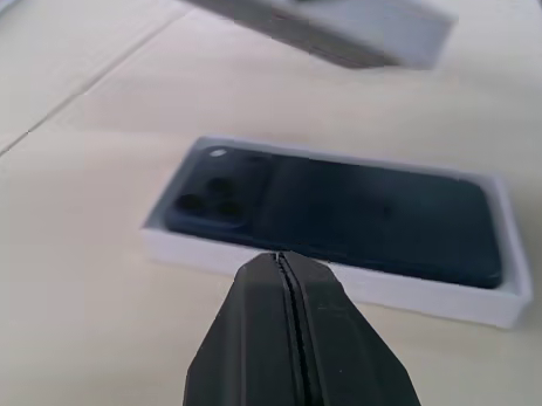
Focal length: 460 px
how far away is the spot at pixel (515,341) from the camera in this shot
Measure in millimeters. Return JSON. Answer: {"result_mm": 192}
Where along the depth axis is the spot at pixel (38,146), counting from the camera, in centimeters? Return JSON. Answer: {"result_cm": 30.5}
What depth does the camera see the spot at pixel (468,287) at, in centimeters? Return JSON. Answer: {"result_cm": 19.3}
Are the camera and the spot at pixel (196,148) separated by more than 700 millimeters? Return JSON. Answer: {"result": false}
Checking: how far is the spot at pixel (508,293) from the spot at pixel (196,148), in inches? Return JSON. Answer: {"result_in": 6.9}
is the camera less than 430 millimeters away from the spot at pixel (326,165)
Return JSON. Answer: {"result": true}
